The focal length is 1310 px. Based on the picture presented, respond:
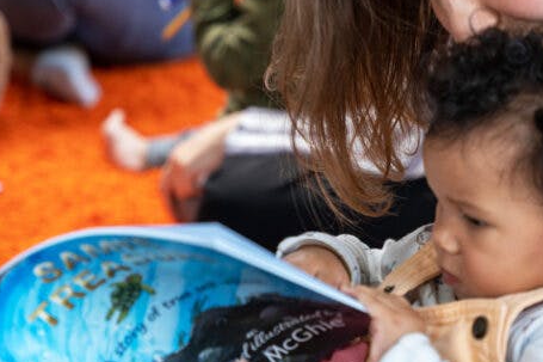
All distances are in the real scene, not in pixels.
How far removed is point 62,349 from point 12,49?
2047 millimetres

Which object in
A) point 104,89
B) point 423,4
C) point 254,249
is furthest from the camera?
point 104,89

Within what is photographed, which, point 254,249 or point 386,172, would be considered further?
point 386,172

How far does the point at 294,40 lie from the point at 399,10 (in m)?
0.10

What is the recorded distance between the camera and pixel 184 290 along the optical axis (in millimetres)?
919

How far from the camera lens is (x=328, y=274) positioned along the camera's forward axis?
1.08 metres

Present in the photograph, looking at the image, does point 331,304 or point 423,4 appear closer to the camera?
point 331,304

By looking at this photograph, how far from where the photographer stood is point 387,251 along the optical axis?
3.73 feet

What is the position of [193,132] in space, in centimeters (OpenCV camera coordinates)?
(-13, -8, 227)

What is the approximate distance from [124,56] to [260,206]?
3.81 ft

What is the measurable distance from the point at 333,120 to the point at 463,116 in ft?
0.83

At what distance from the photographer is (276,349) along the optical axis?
0.94 metres

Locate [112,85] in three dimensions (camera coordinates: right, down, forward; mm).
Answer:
(-338, -205, 2831)

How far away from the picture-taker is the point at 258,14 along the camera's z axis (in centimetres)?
209

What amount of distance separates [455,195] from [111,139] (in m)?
1.55

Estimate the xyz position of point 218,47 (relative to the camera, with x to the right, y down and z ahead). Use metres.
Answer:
(-0.08, -0.22, 2.11)

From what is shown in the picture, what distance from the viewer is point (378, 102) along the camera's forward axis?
117 cm

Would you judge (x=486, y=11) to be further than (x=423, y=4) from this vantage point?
No

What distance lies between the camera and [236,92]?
217 cm

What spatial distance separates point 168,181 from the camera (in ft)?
6.60

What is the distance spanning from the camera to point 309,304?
34.6 inches

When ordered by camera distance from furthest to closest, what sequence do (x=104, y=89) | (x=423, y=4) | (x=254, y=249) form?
(x=104, y=89)
(x=423, y=4)
(x=254, y=249)

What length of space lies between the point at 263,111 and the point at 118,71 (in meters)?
1.02
